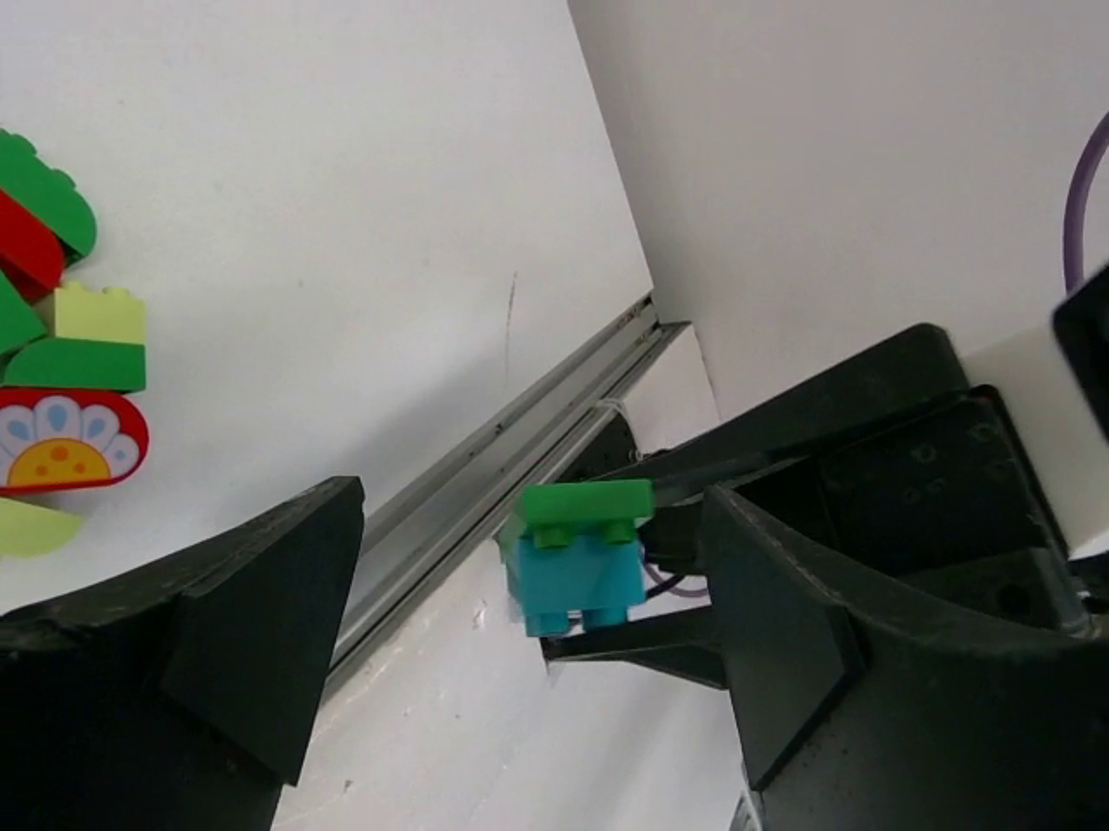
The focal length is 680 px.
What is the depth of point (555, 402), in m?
0.587
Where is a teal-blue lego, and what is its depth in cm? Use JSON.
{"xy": [591, 579], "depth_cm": 16.9}
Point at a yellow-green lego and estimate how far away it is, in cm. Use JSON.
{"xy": [75, 312], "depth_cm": 25.9}
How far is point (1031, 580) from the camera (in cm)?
15.3
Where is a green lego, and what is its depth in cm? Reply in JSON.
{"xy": [37, 186], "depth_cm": 25.3}
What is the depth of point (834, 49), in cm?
57.0
